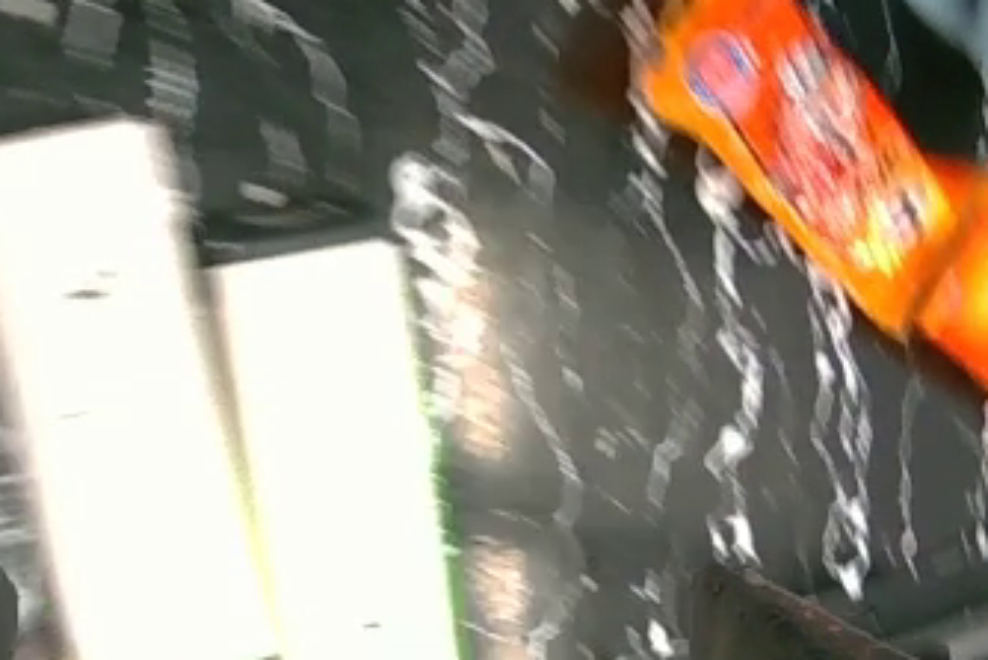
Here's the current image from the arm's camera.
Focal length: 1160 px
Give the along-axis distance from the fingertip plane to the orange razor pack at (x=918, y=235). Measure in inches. The orange razor pack at (x=918, y=235) is 11.1 inches ahead.
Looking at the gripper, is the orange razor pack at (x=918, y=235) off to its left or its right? My answer: right.
